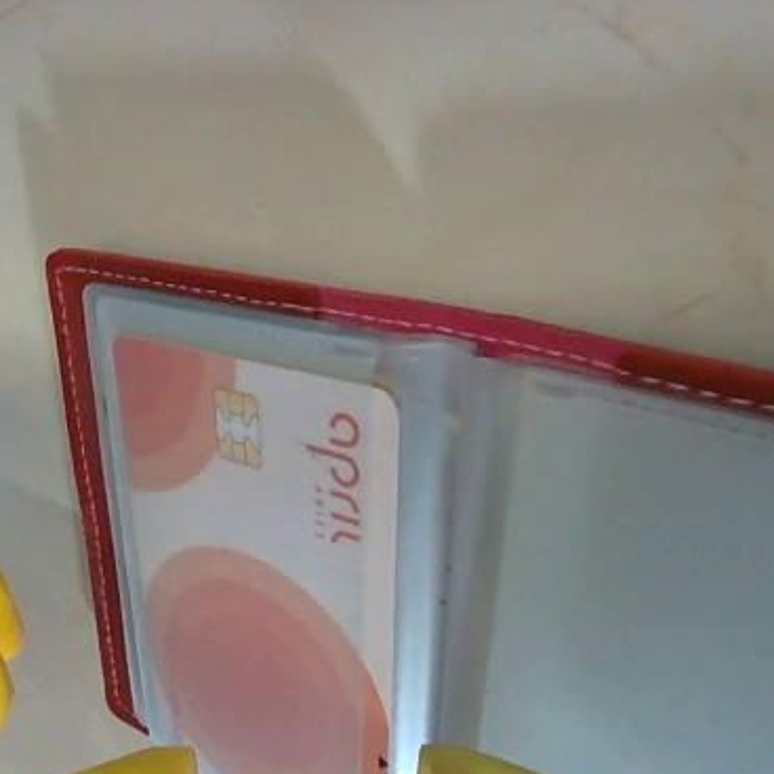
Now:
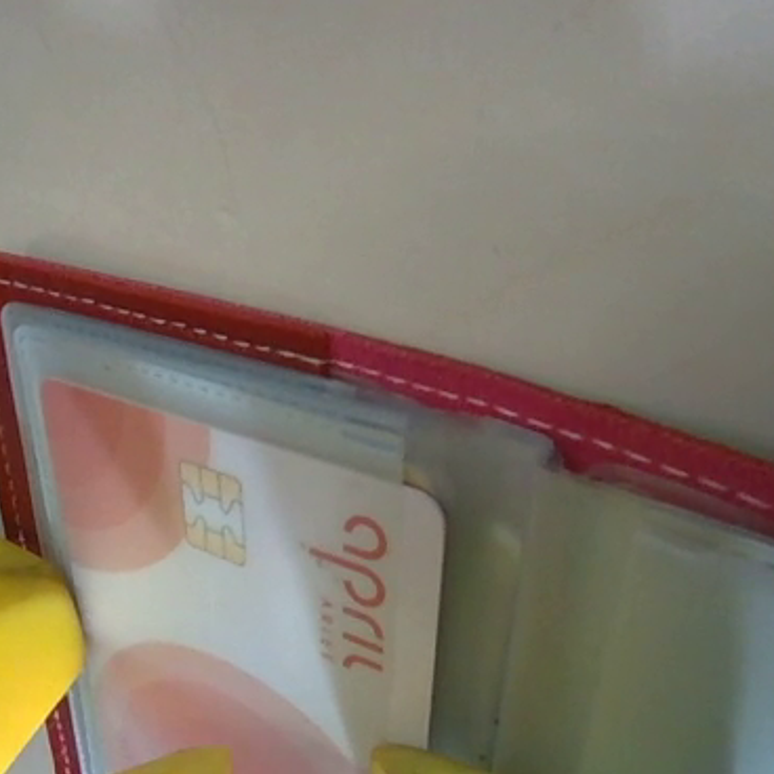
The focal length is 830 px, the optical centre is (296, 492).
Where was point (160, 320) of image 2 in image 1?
[198, 289]
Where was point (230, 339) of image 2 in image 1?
[248, 299]
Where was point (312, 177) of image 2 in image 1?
[309, 175]
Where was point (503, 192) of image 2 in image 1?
[435, 175]
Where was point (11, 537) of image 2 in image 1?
[75, 482]
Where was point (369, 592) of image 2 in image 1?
[348, 474]
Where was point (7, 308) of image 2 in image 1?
[87, 288]
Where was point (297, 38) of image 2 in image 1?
[297, 80]
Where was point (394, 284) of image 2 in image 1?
[366, 247]
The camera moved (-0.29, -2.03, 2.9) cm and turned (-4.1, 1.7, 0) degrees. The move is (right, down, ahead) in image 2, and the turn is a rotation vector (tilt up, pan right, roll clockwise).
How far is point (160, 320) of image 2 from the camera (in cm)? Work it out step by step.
Match in image 1: (198, 289)
Lens distortion: small
Without the rotation = (198, 289) rotated by (4.1, -1.7, 0) degrees = (171, 224)
Shift in y = 224 - 320 = -96 px
Pixels from centre = 224 - 492 = -268 px
Depth = (focal length * move down - pixels from centre * move ahead) / shift = (830 * (-2.03) - (-268) * 2.9) / (-96) = (-1684.9 - (-777.2)) / (-96) = -907.7 / (-96) = 9.5 cm
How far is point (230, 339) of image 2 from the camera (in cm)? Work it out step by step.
Match in image 1: (248, 299)
Lens distortion: small
Without the rotation = (248, 299) rotated by (4.1, -1.7, 0) degrees = (222, 235)
Shift in y = 235 - 339 = -104 px
Pixels from centre = 235 - 492 = -257 px
Depth = (focal length * move down - pixels from centre * move ahead) / shift = (830 * (-2.03) - (-257) * 2.9) / (-104) = (-1684.9 - (-745.3)) / (-104) = -939.6 / (-104) = 9.0 cm
